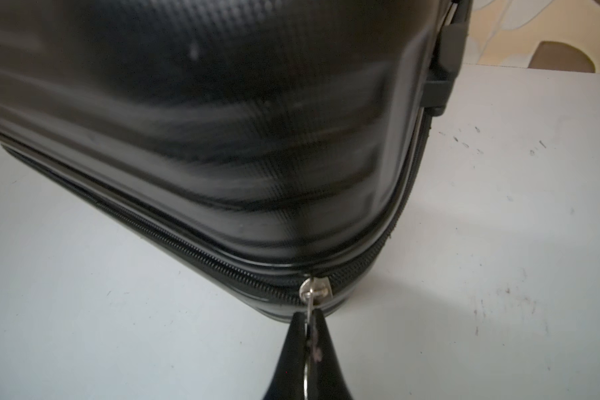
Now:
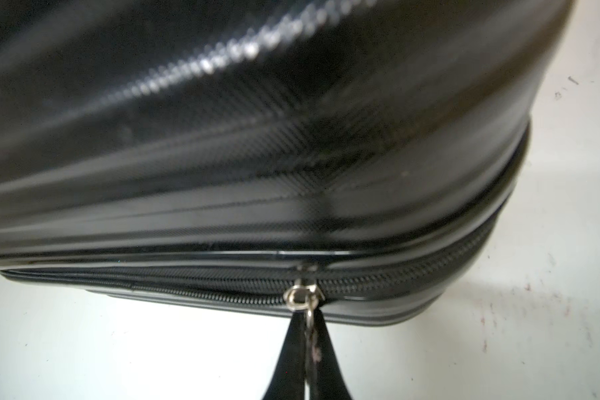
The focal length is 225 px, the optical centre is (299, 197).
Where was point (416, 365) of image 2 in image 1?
[424, 341]
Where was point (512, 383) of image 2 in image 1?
[495, 358]
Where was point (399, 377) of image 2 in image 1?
[410, 350]
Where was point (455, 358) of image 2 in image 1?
[454, 338]
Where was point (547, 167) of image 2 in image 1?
[523, 205]
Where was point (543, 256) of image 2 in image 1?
[519, 269]
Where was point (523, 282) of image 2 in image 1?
[504, 287]
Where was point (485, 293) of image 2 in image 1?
[477, 291]
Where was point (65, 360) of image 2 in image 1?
[52, 315]
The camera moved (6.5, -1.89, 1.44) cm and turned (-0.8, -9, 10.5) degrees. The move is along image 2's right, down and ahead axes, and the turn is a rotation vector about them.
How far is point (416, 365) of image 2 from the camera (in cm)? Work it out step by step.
Match in image 1: (424, 341)
Lens distortion: small, but non-square pixels can throw off triangulation
Depth by eye ≈ 14.0 cm
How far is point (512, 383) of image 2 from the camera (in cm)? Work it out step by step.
Match in image 1: (495, 358)
Lens distortion: small, but non-square pixels can throw off triangulation
Depth by eye ≈ 12.3 cm
